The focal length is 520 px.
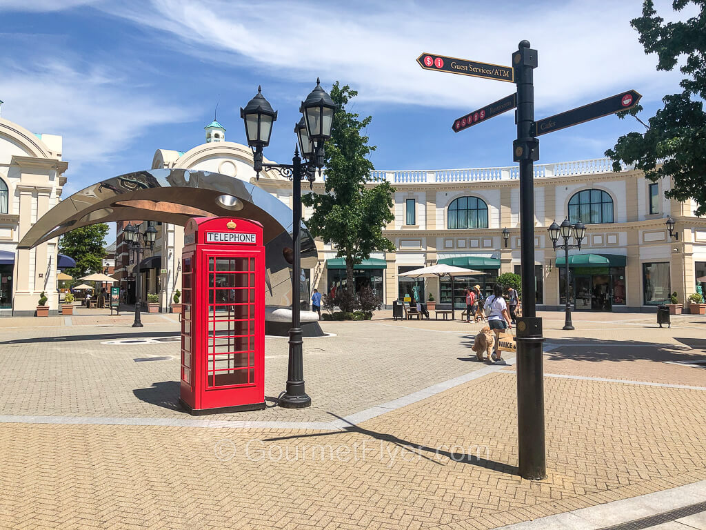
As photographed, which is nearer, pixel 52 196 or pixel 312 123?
pixel 312 123

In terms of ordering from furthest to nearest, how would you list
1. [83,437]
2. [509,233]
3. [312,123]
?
[509,233] > [312,123] > [83,437]

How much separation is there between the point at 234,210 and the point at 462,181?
83.0 feet

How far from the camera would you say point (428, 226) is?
37.8 m

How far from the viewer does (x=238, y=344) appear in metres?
7.55

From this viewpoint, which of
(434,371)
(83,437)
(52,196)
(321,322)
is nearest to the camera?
(83,437)

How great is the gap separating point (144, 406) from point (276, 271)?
31.8 feet

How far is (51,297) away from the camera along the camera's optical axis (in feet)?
94.1

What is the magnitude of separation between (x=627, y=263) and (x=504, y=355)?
988 inches

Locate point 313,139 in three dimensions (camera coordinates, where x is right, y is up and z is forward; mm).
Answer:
(-601, 1907, 7828)

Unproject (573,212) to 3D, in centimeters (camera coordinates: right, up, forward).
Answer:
(1524, 359, 3562)

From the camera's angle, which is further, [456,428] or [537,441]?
[456,428]

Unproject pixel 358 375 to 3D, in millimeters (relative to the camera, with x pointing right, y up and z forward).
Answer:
(99, -2118, 9883)

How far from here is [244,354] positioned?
24.4ft

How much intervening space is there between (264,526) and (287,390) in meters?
3.75

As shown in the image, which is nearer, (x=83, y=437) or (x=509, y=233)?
(x=83, y=437)

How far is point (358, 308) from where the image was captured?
26094mm

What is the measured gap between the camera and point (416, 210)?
37969mm

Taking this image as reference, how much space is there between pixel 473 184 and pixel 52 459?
3500 cm

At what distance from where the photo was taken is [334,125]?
2572 cm

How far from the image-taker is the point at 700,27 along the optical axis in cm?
1272

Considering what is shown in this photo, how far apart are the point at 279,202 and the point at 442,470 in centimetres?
1175

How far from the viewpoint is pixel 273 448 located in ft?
18.3
